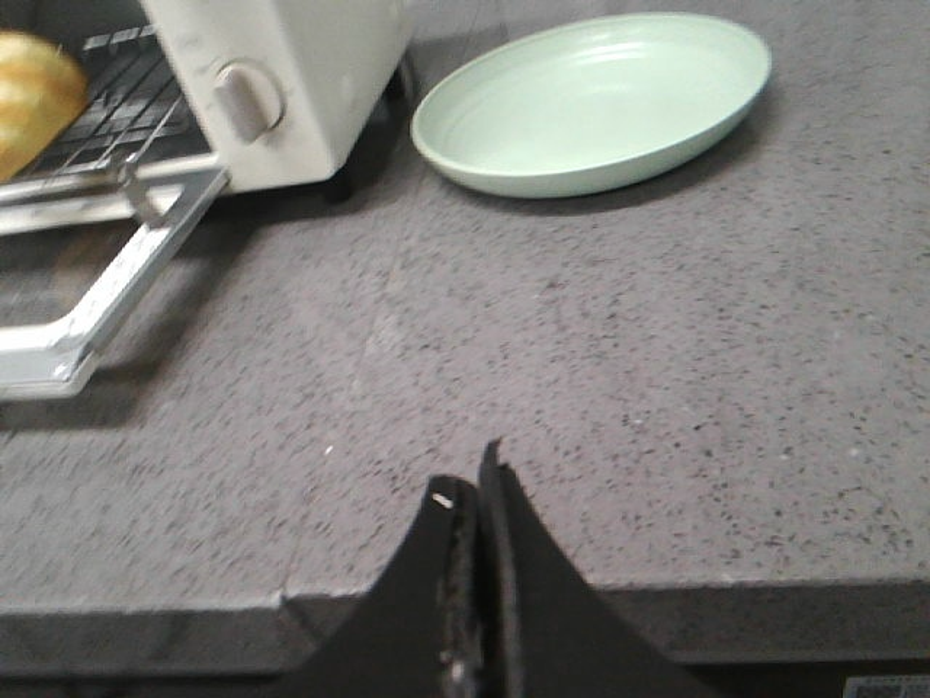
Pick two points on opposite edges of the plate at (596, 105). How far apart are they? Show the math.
Real size ≈ 18.9 cm
Edge pixels: (416, 145), (771, 66)
Apparent size = sqrt((771 - 416)^2 + (145 - 66)^2) = 364 px
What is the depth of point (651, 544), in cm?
21.1
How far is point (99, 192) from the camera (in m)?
0.419
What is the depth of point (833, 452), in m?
0.220
